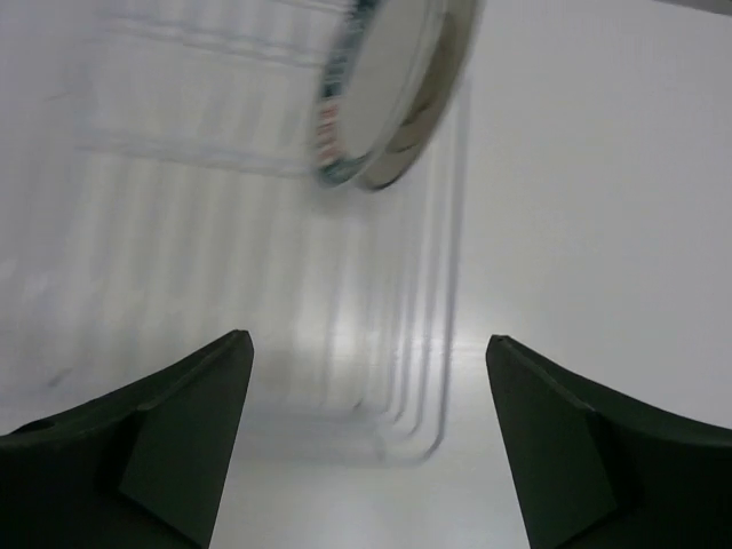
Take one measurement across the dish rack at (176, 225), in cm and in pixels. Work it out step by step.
Real size ~ 36.8 cm
Edge pixels: (8, 209), (458, 240)
Apparent size = sqrt((458 - 8)**2 + (240 - 209)**2) = 451 px
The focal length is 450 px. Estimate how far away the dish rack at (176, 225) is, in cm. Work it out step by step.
Depth = focal length * real size / apparent size = 450 * 36.8 / 451 = 36.7 cm
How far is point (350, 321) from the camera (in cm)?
38.0
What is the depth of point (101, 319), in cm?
34.7
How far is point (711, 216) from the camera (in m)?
0.462
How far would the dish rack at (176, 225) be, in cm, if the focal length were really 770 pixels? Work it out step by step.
Depth = focal length * real size / apparent size = 770 * 36.8 / 451 = 62.8 cm
